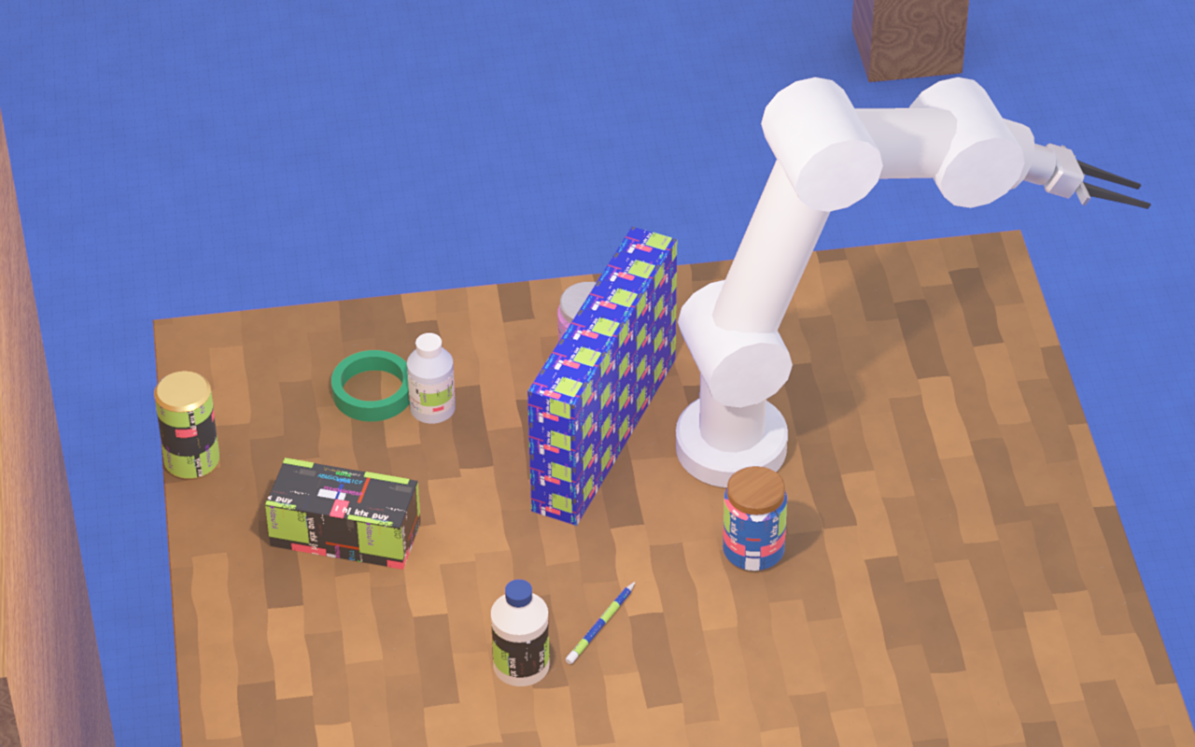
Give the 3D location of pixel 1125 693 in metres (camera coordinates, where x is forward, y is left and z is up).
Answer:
(3.608, -0.587, -0.355)

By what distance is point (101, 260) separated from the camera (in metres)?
5.48

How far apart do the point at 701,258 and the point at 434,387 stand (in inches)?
65.54

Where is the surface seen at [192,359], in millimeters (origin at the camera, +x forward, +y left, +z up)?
(3988, 497, 18)

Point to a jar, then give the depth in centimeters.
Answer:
(754, 518), 367.2 centimeters

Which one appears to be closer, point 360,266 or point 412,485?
point 412,485

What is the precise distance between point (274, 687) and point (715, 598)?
0.51m

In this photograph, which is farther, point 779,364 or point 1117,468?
point 1117,468

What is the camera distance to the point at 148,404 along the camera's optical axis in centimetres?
524.1

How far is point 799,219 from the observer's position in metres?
3.59

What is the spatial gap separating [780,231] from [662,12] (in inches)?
94.08

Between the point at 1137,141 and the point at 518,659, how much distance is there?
2.44 m

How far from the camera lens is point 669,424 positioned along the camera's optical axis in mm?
3904

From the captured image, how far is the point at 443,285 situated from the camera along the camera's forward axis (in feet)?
17.82

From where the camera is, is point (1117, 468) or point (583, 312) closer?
point (583, 312)

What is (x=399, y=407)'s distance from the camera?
3.91 m

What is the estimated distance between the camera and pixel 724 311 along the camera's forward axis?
3.69 metres

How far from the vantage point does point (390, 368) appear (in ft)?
12.99
